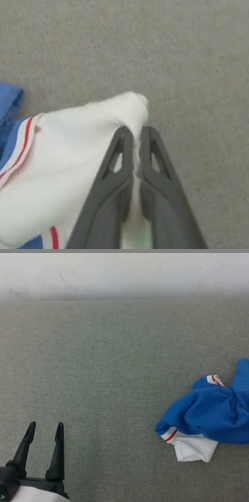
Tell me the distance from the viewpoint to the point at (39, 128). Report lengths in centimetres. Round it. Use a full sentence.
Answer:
The image puts the point at (39, 128) at a depth of 16 cm.
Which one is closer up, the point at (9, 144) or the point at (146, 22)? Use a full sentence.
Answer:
The point at (9, 144) and the point at (146, 22) differ in depth, and the closer of them is the point at (9, 144).
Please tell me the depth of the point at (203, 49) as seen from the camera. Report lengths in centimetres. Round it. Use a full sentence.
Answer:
In this image, the depth of the point at (203, 49) is roughly 24 cm.
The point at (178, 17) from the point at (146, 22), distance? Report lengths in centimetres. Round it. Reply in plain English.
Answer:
Straight-line distance, the point at (178, 17) to the point at (146, 22): 3 cm.
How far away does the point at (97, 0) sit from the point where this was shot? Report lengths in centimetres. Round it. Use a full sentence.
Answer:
In this image, the depth of the point at (97, 0) is roughly 27 cm.
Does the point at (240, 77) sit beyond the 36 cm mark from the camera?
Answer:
no
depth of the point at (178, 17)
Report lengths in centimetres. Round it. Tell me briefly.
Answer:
The point at (178, 17) is at a depth of 26 cm.
